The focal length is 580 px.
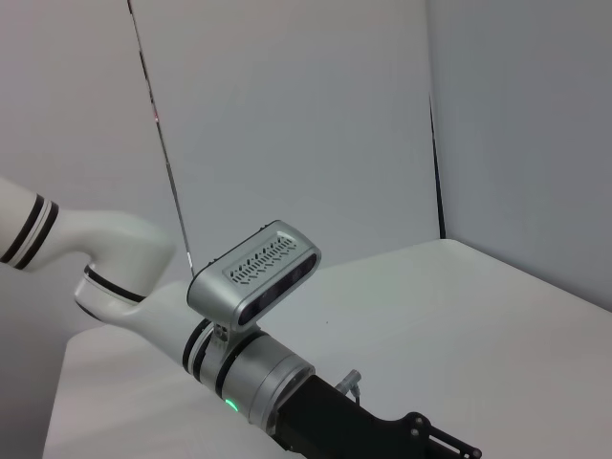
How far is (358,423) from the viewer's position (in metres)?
0.38

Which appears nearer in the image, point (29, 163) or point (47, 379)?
point (29, 163)

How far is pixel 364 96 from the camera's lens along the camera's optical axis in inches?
33.06

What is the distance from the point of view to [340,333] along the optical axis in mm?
682

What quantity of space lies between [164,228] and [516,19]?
51.7 cm

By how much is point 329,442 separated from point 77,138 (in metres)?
0.54

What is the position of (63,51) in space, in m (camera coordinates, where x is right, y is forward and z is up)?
(-0.300, 0.706, 0.217)

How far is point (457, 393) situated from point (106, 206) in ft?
1.66

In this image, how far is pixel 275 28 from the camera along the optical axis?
2.545 feet

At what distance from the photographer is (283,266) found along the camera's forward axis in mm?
393

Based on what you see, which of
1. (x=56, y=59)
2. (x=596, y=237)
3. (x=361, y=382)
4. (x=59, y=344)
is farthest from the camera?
(x=59, y=344)

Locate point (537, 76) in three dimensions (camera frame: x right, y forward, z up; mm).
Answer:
(254, 659, 174)

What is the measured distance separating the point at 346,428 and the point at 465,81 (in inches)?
22.06

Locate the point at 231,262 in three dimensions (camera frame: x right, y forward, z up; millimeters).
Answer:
(-54, 391, -21)

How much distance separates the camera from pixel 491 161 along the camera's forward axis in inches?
30.61

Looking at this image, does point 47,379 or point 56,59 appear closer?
point 56,59

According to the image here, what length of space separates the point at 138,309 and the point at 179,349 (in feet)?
0.16

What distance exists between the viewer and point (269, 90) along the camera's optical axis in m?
0.80

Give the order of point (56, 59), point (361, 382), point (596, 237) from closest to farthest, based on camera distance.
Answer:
point (361, 382) < point (596, 237) < point (56, 59)

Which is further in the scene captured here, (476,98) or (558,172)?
(476,98)

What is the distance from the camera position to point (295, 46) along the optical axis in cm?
79.0

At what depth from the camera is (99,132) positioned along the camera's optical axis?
74.4 cm

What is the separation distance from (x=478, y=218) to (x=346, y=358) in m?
0.34
